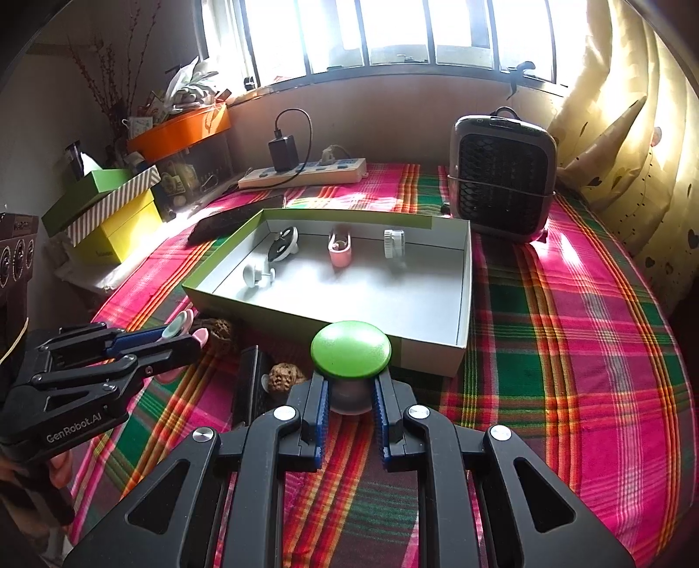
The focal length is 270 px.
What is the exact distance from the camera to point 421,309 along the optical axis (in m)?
0.208

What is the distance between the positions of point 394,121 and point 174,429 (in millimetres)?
615

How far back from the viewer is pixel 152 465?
12.7 centimetres

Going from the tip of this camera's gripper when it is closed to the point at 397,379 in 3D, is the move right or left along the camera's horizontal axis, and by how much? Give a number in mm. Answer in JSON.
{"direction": "right", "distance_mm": 32}

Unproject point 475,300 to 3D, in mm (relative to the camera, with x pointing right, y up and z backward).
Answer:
(107, -6, -208)

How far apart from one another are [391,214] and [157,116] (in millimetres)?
579

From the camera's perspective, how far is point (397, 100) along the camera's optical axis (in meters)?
0.448

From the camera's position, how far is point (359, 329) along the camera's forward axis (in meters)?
0.116

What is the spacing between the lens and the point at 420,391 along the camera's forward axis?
15.9 cm

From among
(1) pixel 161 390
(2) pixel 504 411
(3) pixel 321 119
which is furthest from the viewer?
(3) pixel 321 119

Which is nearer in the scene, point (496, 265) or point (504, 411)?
point (504, 411)

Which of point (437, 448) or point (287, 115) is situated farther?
point (287, 115)

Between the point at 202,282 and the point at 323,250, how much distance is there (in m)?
0.131

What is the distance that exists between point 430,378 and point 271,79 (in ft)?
2.403

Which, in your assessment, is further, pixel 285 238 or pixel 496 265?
pixel 285 238

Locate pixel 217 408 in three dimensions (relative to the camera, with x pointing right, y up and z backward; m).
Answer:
(-0.094, -0.083, -0.165)

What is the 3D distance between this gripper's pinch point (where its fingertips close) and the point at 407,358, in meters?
0.048

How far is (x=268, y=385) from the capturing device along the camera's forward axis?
0.154 metres

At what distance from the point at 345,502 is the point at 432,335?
128mm

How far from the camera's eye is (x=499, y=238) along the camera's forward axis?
0.264 m

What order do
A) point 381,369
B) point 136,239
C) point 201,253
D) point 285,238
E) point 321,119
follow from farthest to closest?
point 321,119, point 136,239, point 201,253, point 285,238, point 381,369

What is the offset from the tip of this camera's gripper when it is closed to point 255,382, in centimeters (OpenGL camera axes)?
(-5.7, -1.7, -2.1)

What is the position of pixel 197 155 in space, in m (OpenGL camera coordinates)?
(-0.355, 0.326, -0.506)

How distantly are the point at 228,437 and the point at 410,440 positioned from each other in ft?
0.186

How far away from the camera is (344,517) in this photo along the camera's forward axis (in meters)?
0.107

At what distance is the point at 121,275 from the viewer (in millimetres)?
347

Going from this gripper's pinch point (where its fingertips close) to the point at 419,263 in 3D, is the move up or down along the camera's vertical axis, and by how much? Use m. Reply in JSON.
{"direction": "up", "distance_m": 0.065}
